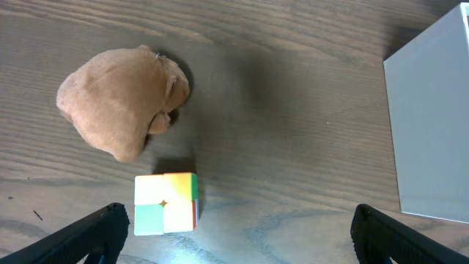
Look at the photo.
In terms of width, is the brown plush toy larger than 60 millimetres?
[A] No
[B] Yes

B

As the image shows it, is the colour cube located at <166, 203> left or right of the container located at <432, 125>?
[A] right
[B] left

B

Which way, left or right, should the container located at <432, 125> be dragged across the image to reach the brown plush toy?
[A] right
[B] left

B

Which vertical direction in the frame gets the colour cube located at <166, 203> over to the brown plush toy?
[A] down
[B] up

B

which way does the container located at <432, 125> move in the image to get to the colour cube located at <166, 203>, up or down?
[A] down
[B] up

A

